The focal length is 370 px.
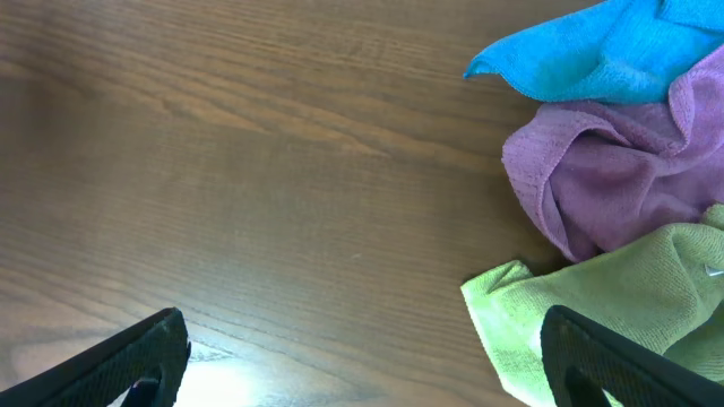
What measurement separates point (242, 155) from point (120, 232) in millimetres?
118

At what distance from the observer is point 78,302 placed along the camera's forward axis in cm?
28.9

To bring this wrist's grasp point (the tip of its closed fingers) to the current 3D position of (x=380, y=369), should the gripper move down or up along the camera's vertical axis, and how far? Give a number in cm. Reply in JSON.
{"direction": "down", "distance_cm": 8.8}

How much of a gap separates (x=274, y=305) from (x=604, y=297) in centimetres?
23.2

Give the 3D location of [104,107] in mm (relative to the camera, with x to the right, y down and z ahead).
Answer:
(-230, -85, 329)

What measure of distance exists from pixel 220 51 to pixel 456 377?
0.341m

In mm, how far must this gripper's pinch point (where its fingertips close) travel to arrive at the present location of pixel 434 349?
199

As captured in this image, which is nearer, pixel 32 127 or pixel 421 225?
pixel 421 225

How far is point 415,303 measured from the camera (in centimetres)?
27.9

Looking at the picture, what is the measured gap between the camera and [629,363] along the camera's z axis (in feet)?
0.215

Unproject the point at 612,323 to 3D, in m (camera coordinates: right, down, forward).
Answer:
(0.159, 0.077, 0.228)

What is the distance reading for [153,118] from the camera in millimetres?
325

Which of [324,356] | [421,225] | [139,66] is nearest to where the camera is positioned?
[324,356]

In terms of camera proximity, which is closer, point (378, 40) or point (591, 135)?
point (591, 135)

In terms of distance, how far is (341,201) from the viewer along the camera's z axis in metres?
0.300

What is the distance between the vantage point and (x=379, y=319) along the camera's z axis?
10.91 inches

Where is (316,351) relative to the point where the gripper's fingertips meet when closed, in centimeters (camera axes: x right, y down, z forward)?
(-3.2, 7.7, 17.9)

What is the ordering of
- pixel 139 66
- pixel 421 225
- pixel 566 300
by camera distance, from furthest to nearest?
pixel 139 66
pixel 421 225
pixel 566 300

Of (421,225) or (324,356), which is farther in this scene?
(421,225)

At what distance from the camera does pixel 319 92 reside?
12.76 inches

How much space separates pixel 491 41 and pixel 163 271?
1.128 feet

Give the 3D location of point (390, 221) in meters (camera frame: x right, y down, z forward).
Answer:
(0.026, 0.015, 0.295)

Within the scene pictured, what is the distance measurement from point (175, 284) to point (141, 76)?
19.5 centimetres

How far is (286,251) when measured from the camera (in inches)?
11.50

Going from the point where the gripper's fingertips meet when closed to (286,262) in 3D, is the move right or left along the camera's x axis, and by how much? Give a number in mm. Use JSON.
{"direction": "left", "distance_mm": 56}

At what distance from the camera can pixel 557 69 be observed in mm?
291

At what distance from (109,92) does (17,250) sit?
154mm
